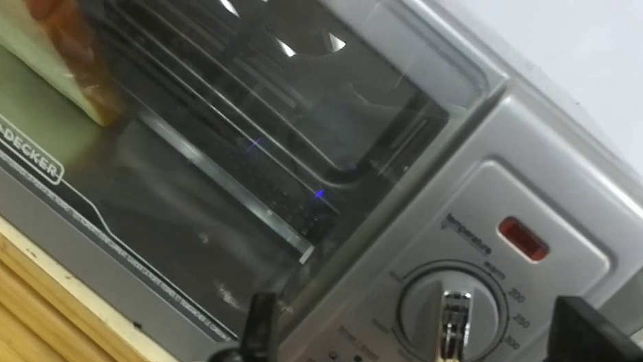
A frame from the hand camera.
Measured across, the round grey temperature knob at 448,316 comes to 38 millimeters.
